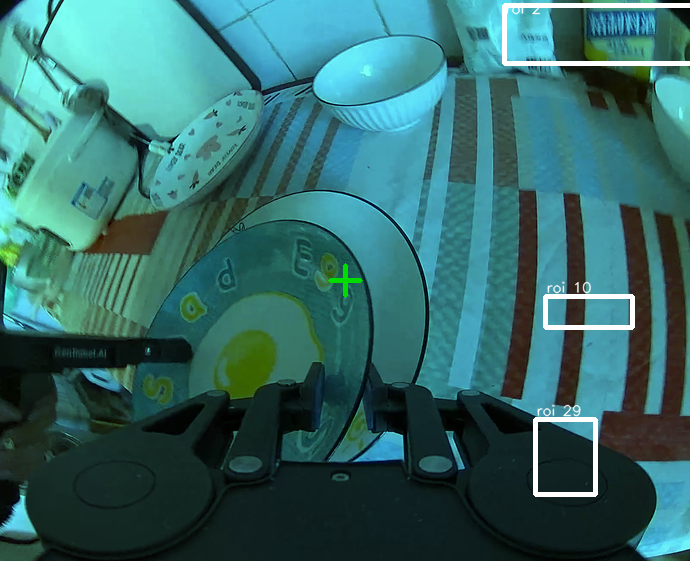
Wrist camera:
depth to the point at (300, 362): 0.17 meters
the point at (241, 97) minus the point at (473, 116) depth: 0.13 meters
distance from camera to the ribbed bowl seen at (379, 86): 0.26 meters
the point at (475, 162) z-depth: 0.22 meters
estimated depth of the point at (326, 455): 0.12 meters
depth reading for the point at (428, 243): 0.21 meters
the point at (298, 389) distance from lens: 0.10 meters
